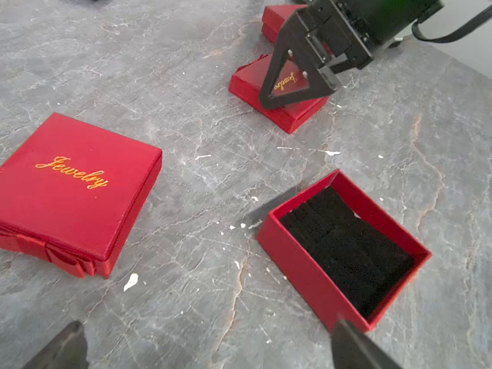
1. For a grab at the centre of this view, which way would the grab be too far relative to the closed red jewelry box @ (66, 192), left or right?
Right
2. To push the closed red jewelry box @ (66, 192) aside, should the gripper travel along the left or right part of the frame?
Left
